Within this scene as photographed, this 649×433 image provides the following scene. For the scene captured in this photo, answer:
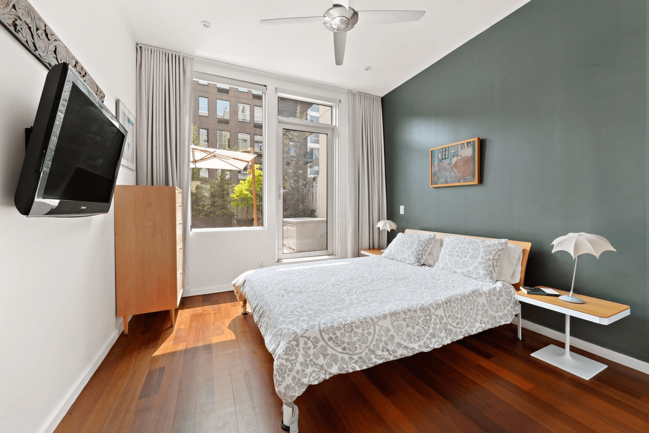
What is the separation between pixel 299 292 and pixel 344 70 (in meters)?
2.96

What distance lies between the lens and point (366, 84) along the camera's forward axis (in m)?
4.04

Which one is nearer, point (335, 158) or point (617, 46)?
point (617, 46)

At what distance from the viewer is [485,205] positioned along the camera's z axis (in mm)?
2904

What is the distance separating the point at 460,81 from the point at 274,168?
2484mm

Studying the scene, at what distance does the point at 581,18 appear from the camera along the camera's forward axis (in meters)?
2.15

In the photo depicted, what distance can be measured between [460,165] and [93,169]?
128 inches

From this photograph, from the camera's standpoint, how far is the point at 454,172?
3.20 m

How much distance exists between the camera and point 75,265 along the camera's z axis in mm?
1662

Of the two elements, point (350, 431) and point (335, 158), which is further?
point (335, 158)

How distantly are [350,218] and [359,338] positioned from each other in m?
2.77

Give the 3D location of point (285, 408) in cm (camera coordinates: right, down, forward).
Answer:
(-20, 96, 139)

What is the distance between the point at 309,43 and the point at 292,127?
121 cm

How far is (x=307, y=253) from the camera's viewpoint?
4.21 metres

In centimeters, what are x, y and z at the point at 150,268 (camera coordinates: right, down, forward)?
(-154, 46, 246)

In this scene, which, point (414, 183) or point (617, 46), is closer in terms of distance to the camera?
point (617, 46)

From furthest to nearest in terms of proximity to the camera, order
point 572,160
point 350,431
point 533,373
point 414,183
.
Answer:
point 414,183 > point 572,160 > point 533,373 > point 350,431

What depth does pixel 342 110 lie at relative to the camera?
4.27 metres

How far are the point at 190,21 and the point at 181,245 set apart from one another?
2.21m

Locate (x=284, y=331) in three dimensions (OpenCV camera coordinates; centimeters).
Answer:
(-22, 62, 149)

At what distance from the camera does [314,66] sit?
3.54m

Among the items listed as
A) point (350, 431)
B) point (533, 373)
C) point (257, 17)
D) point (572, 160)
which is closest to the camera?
point (350, 431)

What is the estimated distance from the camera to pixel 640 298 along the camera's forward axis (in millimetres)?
1881
